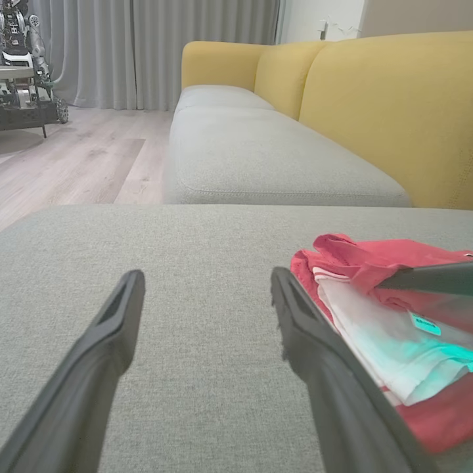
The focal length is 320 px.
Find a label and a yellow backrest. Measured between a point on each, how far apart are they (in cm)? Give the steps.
Label: at (423, 324), depth ≈ 24.6 cm
Yellow backrest: at (414, 97), depth ≈ 77.3 cm
Difference across the image ≈ 55.3 cm
Depth difference = 77.3 - 24.6 = 52.7 cm
Straight-line distance = sqrt(difference across the image^2 + depth difference^2) = sqrt(55.3^2 + 52.7^2) = 76.4 cm
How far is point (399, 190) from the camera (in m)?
0.737
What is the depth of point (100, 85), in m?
3.424
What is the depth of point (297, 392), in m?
0.225
